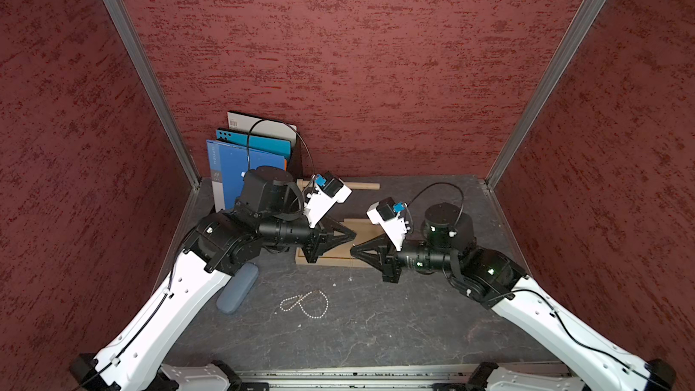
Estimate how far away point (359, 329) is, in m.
0.87
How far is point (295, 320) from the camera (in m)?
0.88
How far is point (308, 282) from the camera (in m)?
0.96
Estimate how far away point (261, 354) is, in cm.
82.6
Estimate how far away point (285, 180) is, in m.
0.46
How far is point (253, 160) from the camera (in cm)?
88.5
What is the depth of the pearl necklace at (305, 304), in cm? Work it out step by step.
Edges: (280, 304), (330, 304)
Actual span ≈ 14.5 cm
Span in the image = 330 - 280 = 50 px
Focal length ≈ 310 px
Distance from the camera = focal length * actual span / span in the image = 310 * 14.5 / 50 = 89.9 cm
